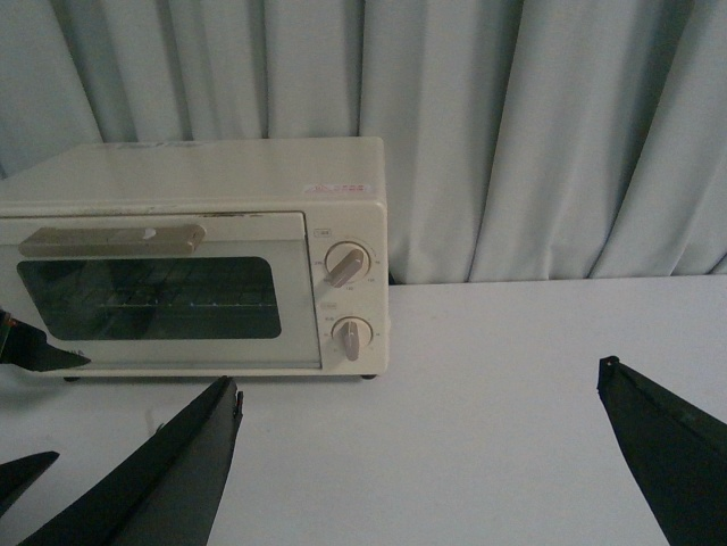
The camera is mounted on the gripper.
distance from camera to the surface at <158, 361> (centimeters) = 43
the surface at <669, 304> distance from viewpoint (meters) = 0.56
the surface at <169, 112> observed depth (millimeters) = 501
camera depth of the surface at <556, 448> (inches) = 15
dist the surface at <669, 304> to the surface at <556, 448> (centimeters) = 30
